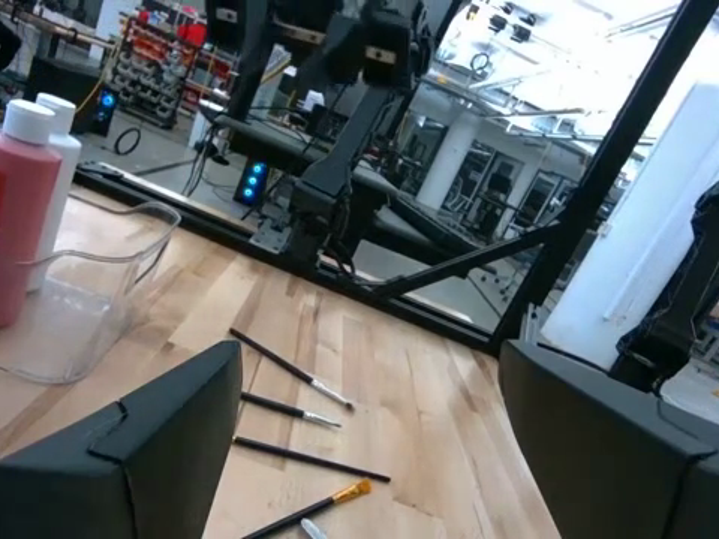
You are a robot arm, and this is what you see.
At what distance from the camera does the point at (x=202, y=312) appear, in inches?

Roughly 20.2 inches

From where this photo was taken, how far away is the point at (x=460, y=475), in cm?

Roughly 43.9 centimeters

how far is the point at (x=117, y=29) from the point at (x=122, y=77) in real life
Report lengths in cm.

Roughly 35.5 centimeters

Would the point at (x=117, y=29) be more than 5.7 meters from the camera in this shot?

No

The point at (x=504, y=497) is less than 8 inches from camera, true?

No

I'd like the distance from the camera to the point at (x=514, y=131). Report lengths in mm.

Roughly 4358 millimeters

